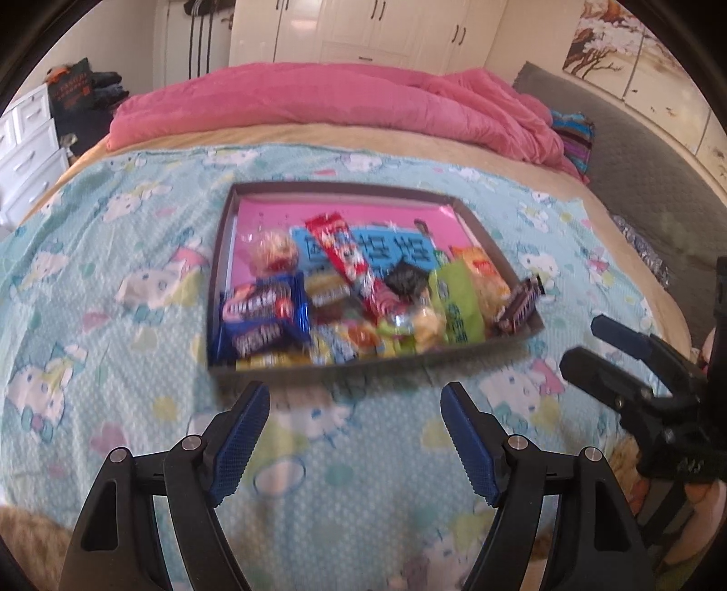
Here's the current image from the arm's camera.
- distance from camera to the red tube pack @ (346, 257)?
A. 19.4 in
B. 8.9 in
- B
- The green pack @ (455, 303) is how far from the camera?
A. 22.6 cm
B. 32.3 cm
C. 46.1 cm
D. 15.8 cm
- A
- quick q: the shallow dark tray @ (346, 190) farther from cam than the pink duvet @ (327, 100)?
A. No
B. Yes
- A
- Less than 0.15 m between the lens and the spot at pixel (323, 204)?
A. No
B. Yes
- A
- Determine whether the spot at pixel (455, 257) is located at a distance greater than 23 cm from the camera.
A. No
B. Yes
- B
